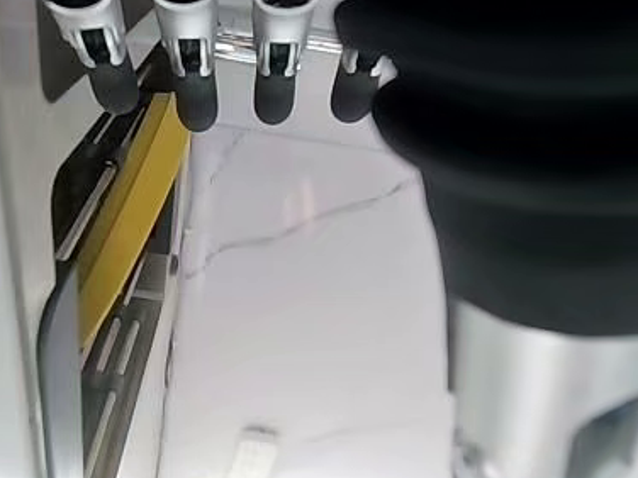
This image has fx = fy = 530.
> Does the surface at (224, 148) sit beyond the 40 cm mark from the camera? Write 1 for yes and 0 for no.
1
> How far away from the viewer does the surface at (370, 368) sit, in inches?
Its depth is about 34.6 in.
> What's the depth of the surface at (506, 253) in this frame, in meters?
0.064 m or so.
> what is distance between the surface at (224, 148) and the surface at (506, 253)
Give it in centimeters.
Looks like 62.0 cm.
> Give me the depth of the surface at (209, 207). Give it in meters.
It's roughly 0.703 m from the lens.
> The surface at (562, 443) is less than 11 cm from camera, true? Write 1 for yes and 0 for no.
1
